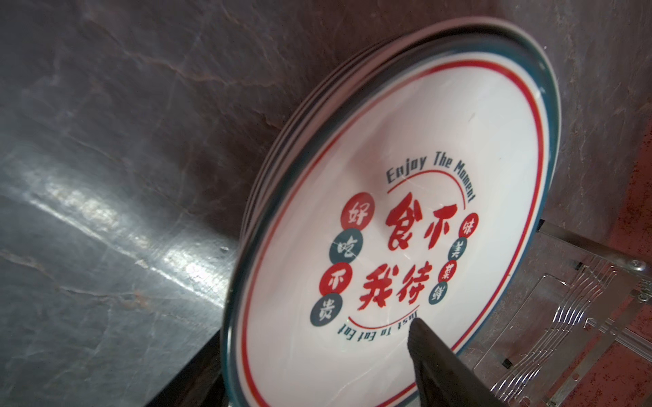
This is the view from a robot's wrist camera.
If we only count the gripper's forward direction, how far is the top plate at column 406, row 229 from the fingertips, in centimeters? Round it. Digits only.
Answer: 5
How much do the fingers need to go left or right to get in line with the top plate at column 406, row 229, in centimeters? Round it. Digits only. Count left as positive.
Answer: -5
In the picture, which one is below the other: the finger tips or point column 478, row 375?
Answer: point column 478, row 375
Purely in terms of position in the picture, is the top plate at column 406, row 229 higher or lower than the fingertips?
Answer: higher
